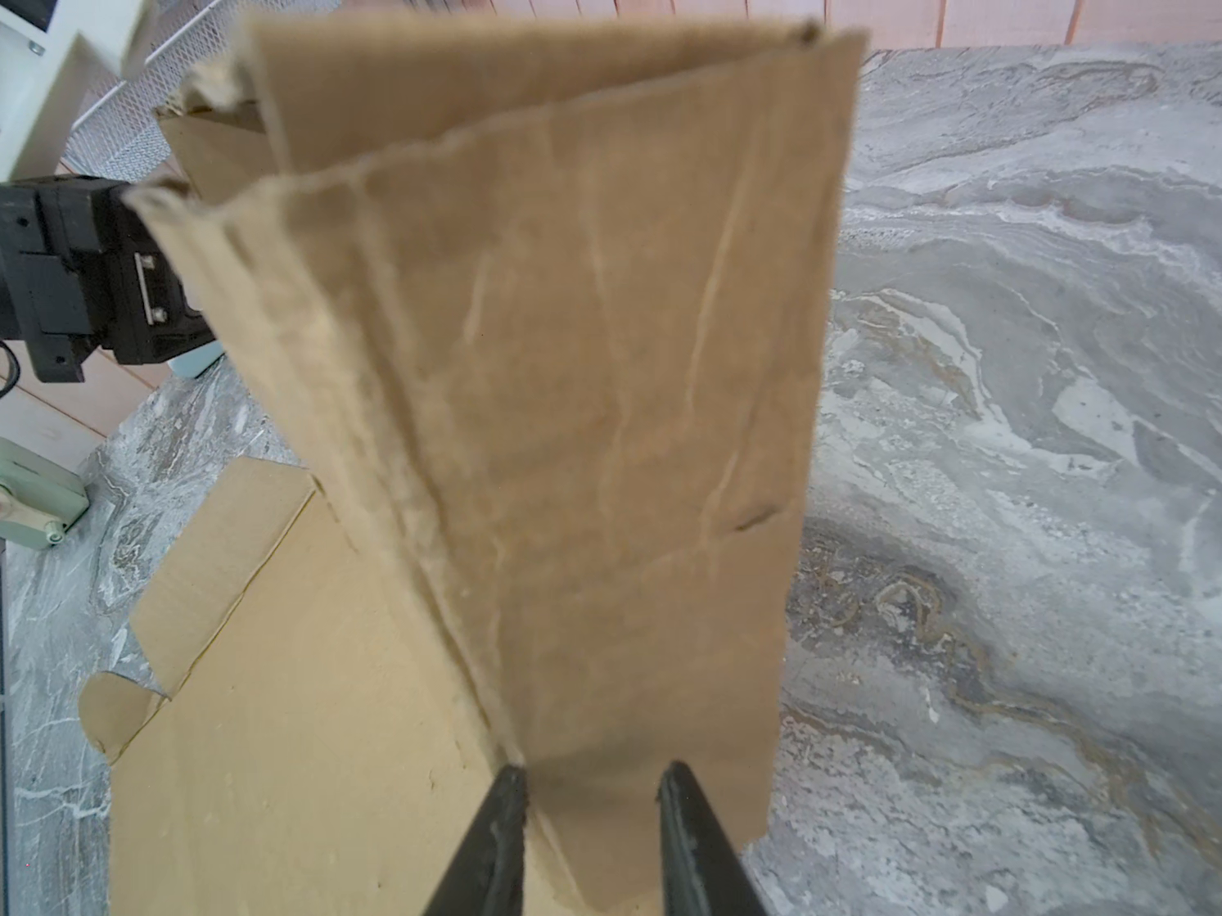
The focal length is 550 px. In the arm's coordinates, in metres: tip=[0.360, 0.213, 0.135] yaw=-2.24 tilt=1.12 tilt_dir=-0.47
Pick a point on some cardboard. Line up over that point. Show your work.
Cardboard: at (506, 274)
Spot straight below the gripper: (722, 841)
Error right in the image ≈ 0.022 m, ignoring height (the point only appears left of the landing spot because of the viewpoint)
Error up in the image ≈ 0.032 m
Image right, in the arm's axes = (cos(yaw), sin(yaw)) = (cos(-2.24), sin(-2.24)) = (-0.620, -0.784)
Image up, in the arm's axes = (-sin(yaw), cos(yaw)) = (0.784, -0.620)
Move = error right × image right + error up × image up = 0.022 × (-0.620, -0.784) + 0.032 × (0.784, -0.620) = (0.011, -0.037) m
Target = tip + move = (0.360, 0.213) + (0.011, -0.037) = (0.371, 0.176) m
Distance to move = √(0.011² + (-0.037)²) = 0.039 m
Already lined up (within 0.02 m)? 0.039 ≥ 0.02, so no
